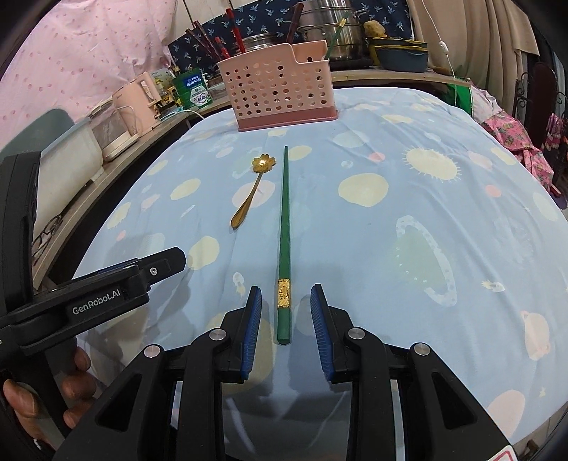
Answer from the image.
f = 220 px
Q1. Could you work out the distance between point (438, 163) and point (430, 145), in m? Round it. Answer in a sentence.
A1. The Euclidean distance from point (438, 163) to point (430, 145) measures 0.04 meters.

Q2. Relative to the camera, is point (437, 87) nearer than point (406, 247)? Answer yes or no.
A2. no

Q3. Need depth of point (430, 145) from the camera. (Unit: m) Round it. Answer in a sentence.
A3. From the viewpoint of this photo, point (430, 145) is 0.21 meters away.

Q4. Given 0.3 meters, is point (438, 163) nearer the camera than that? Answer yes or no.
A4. yes

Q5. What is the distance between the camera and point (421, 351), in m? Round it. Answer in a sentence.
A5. Measured from the camera, point (421, 351) is 0.06 meters away.

